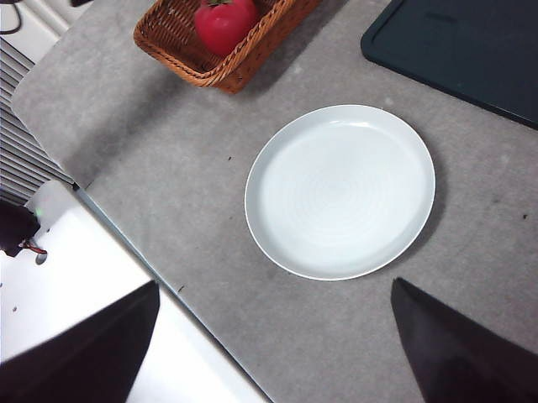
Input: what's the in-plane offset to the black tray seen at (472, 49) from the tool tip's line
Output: Right 0.199 metres, then up 0.075 metres
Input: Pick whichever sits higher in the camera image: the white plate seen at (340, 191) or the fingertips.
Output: The white plate seen at (340, 191)
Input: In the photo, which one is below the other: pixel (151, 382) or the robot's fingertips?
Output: Pixel (151, 382)
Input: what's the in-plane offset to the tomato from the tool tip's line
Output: Left 0.063 metres, then up 0.108 metres
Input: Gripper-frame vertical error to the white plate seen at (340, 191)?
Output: Down 0.056 metres
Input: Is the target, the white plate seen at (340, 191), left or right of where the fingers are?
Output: Right
